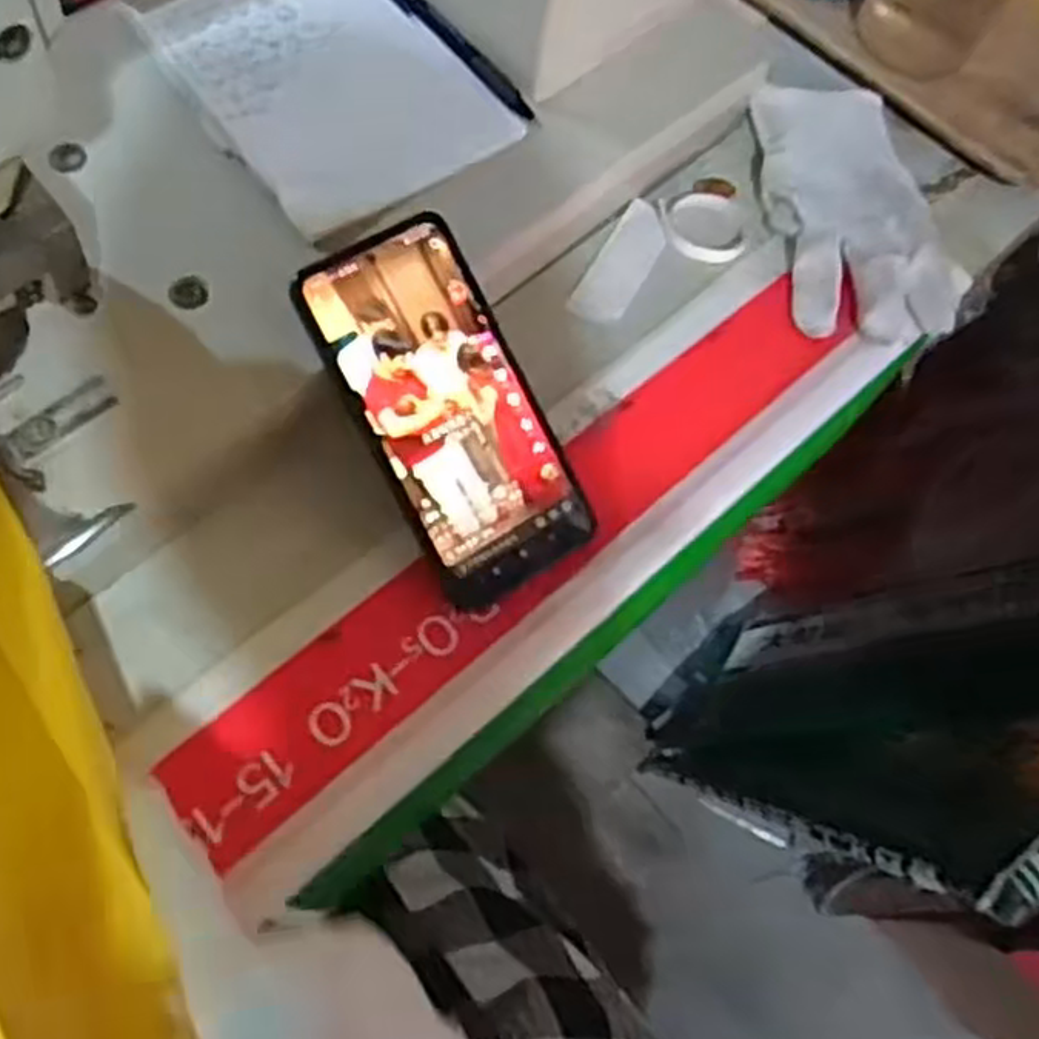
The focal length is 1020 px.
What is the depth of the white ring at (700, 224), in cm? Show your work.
Edges: (666, 227), (746, 227)
Real size across the line of sight ≈ 4.3 cm
Size in pixels = 746 - 666 = 80 px
Depth = focal length * real size / size in pixels = 1020 * 4.3 / 80 = 54.8 cm
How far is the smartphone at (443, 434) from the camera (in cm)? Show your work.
Edges: (358, 241), (531, 578)
Real size across the line of sight ≈ 16.7 cm
Size in pixels = sqrt((531 - 358)^2 + (578 - 241)^2) = 379 px
Depth = focal length * real size / size in pixels = 1020 * 16.7 / 379 = 44.9 cm
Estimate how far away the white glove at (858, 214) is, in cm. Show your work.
Edges: (820, 88), (889, 344)
Real size across the line of sight ≈ 14.2 cm
Size in pixels = sqrt((889 - 820)^2 + (344 - 88)^2) = 265 px
Depth = focal length * real size / size in pixels = 1020 * 14.2 / 265 = 54.7 cm
